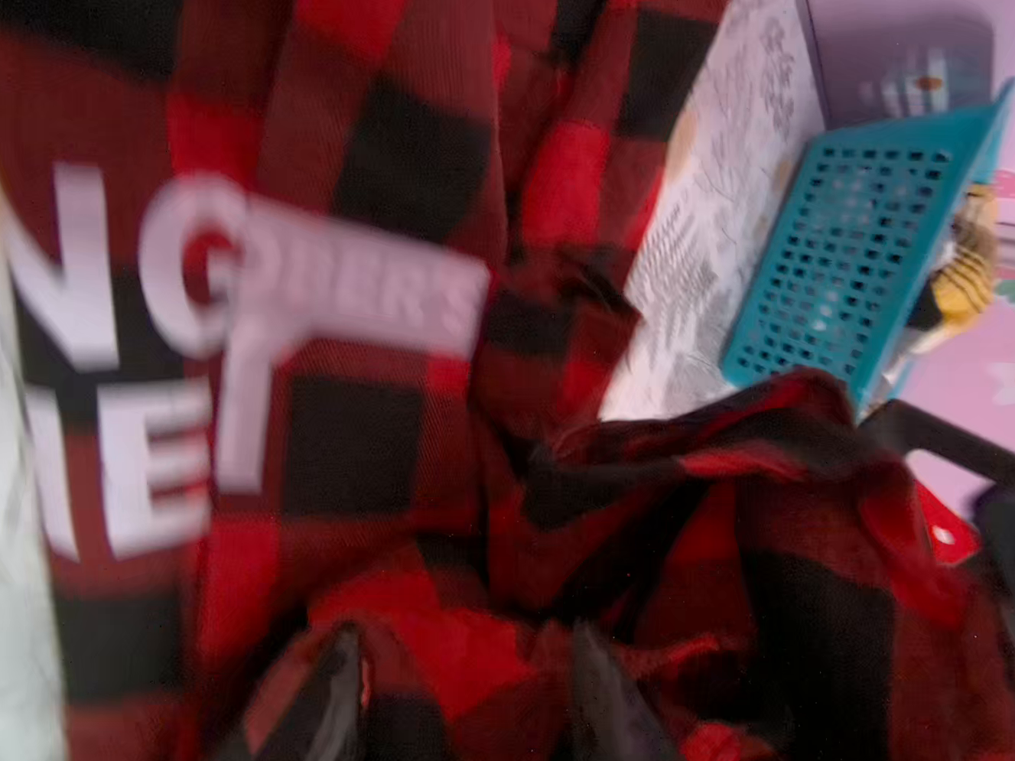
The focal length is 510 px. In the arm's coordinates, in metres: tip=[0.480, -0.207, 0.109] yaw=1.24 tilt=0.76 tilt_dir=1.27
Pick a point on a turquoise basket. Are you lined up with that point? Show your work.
Turquoise basket: pixel (884, 177)
Spot straight below the gripper: (261, 439)
Error right in the picture ≈ 0.408 m
Error up in the picture ≈ 0.038 m
Picture right, in the arm's axes = (cos(yaw), sin(yaw)) = (cos(1.24), sin(1.24)) = (0.325, 0.946)
Picture up, in the arm's axes = (-sin(yaw), cos(yaw)) = (-0.946, 0.325)
Move = error right × picture right + error up × picture up = 0.408 × (0.325, 0.946) + 0.038 × (-0.946, 0.325) = (0.097, 0.398) m
Goal = tip + move = (0.480, -0.207) + (0.097, 0.398) = (0.577, 0.191) m
Length of the move = √(0.097² + 0.398²) = 0.410 m
Lined up (within 0.02 m)? 0.410 ≥ 0.02, so no
